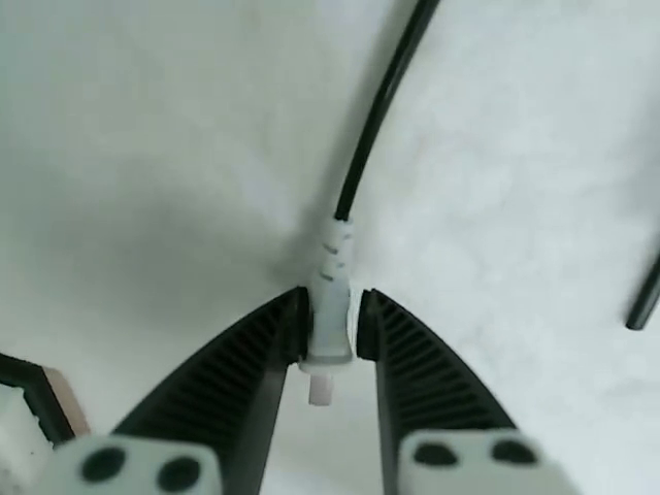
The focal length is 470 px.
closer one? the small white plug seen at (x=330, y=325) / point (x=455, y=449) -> point (x=455, y=449)
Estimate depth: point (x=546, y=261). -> about 13.3 cm
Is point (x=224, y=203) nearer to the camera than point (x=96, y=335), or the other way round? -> point (x=224, y=203)
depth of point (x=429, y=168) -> about 11.5 cm
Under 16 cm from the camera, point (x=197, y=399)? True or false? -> true
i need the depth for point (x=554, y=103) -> about 10.6 cm
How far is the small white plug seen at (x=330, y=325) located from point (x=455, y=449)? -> about 5.7 cm
